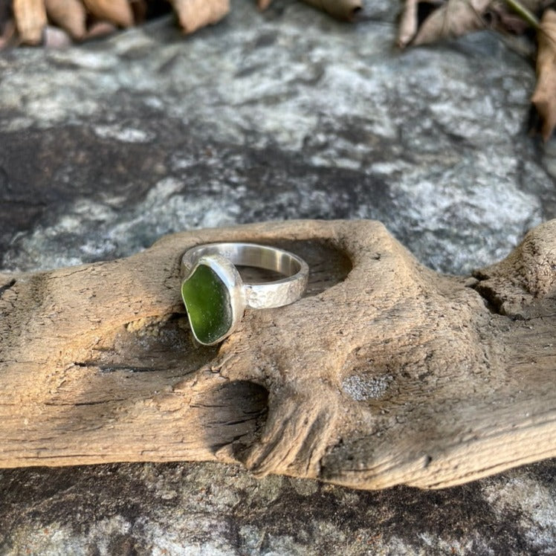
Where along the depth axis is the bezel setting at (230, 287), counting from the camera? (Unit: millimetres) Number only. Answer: 173
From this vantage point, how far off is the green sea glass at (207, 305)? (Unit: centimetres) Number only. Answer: 17.6
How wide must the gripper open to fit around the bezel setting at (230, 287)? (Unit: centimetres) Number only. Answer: 1.0
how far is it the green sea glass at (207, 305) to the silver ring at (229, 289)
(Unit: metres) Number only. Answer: 0.005
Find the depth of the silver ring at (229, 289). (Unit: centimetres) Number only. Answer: 17.3
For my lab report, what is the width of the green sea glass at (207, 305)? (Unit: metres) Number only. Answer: 0.007
